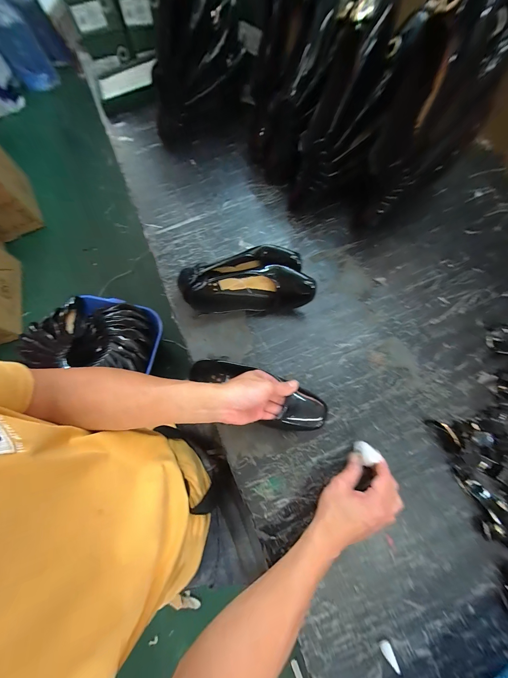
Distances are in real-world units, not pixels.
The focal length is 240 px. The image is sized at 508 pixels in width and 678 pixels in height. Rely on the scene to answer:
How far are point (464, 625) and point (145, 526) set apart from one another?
1.517 feet

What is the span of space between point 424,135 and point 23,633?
71.4cm

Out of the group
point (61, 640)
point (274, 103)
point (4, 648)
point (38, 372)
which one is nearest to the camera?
point (4, 648)

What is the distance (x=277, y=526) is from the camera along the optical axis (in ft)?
1.262

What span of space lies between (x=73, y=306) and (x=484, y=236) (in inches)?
60.28

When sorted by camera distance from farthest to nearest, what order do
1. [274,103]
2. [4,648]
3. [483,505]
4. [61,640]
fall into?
[274,103] > [483,505] > [61,640] > [4,648]

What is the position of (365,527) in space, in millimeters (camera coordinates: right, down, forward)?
(146, 248, 321)

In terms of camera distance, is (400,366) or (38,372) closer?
(38,372)

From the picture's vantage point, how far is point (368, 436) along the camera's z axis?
1.382 feet

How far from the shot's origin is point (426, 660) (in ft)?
1.087

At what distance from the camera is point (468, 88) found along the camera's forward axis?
1.156 ft

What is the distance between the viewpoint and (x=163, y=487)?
35.2 centimetres

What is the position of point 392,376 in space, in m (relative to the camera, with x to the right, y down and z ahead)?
(0.256, 0.069, 0.452)

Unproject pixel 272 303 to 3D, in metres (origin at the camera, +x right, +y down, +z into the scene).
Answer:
(0.038, -0.071, 0.498)

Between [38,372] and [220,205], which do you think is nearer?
[38,372]

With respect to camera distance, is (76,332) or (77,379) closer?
(77,379)

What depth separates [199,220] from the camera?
1.969 ft

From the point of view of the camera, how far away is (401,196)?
0.491 meters

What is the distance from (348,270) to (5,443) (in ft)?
1.904

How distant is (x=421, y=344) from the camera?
1.548 feet

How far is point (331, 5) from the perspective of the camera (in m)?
0.426

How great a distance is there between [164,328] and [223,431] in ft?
4.108

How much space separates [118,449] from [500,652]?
0.590 metres
